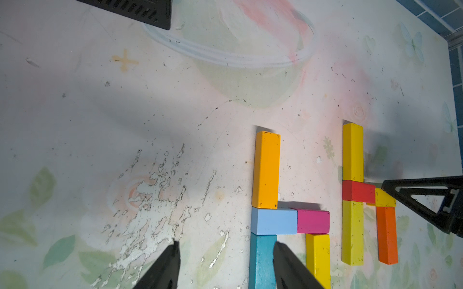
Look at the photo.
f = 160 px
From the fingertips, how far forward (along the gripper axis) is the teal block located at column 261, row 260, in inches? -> Roughly 2.1 in
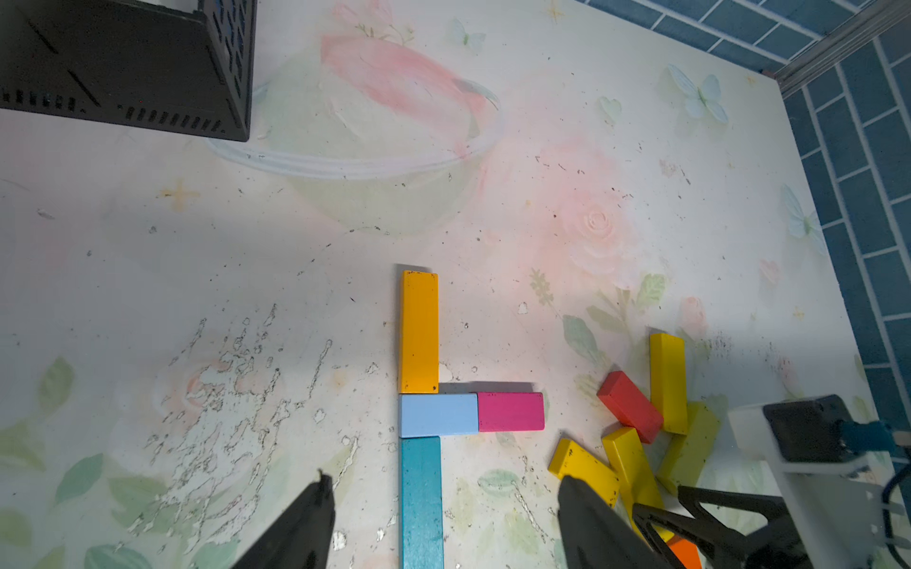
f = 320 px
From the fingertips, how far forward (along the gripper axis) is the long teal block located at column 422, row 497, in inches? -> Roughly 3.1 in
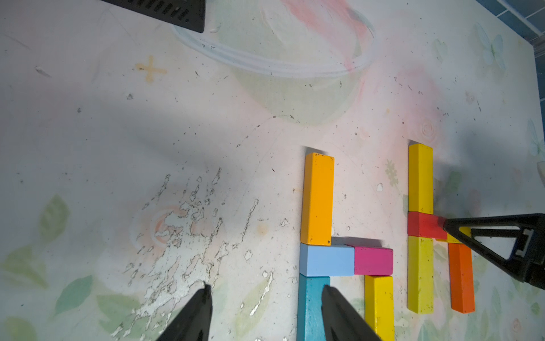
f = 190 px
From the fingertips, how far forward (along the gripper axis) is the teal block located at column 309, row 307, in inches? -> Roughly 2.0 in
